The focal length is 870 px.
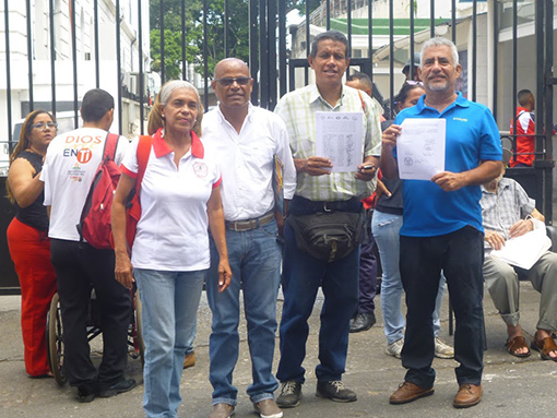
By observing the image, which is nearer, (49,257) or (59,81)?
(49,257)

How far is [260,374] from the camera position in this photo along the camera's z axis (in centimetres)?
456

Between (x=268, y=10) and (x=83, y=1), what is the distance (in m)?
20.3

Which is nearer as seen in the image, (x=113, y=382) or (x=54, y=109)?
(x=113, y=382)

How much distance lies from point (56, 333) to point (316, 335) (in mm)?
1891

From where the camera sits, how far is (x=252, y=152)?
14.7 ft

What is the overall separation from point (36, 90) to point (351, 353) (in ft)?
40.4

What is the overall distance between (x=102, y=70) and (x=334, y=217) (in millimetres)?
12373

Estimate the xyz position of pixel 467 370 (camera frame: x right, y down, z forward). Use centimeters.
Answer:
(102, 87, 470)

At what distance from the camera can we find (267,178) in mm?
4523

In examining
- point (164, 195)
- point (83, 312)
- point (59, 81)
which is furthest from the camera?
point (59, 81)

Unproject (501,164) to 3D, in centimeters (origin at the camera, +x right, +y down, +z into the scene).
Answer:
(119, -24, 462)

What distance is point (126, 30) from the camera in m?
34.1

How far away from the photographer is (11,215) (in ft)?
22.3

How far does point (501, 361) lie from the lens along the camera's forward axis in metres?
5.54

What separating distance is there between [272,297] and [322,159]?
0.77m

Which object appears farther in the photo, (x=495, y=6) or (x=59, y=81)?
(x=59, y=81)

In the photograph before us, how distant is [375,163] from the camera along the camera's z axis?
4718 mm

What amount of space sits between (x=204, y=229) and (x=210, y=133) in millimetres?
538

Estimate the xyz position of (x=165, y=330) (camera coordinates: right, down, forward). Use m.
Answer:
(-0.54, 0.58, 4.17)

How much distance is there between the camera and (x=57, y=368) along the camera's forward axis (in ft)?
17.1

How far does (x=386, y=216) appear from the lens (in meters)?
5.71

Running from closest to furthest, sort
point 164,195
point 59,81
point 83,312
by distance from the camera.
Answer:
point 164,195 → point 83,312 → point 59,81
